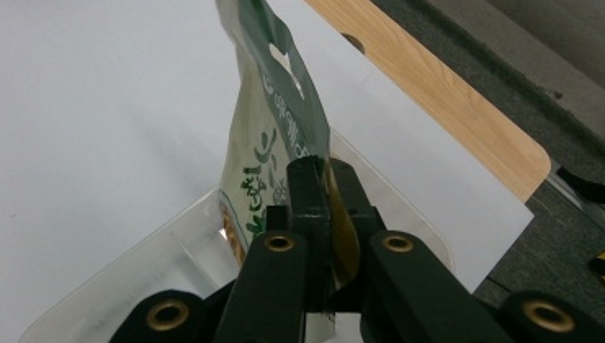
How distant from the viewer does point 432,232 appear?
8.71 inches

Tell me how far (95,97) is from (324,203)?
1.016 feet

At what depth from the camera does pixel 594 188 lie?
42.67 inches

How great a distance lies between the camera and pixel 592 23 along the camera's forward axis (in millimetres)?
1449

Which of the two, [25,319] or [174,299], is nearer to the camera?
[174,299]

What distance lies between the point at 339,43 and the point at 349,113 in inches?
3.49

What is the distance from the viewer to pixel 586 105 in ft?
4.184

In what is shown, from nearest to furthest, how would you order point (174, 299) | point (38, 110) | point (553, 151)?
point (174, 299), point (38, 110), point (553, 151)

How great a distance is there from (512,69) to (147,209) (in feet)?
4.549

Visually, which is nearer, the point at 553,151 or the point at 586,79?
the point at 553,151

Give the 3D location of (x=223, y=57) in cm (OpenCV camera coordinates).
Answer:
(-8.0, -11.5, 35.2)

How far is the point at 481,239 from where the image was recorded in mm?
324

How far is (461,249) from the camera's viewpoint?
0.317 meters

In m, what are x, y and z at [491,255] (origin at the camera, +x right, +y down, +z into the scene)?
(0.165, 0.074, 0.319)

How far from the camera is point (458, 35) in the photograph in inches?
51.69

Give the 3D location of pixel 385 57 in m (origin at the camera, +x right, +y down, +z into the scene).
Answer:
(0.095, -0.132, 0.413)

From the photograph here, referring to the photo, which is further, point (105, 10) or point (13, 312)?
point (105, 10)

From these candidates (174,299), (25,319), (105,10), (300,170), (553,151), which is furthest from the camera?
(553,151)

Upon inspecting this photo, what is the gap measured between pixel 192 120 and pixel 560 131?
4.302ft

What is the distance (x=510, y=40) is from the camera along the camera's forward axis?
4.402ft

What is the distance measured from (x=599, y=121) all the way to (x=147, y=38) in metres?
1.484

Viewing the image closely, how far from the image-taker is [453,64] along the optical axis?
1.255 metres

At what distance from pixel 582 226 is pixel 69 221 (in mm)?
1309
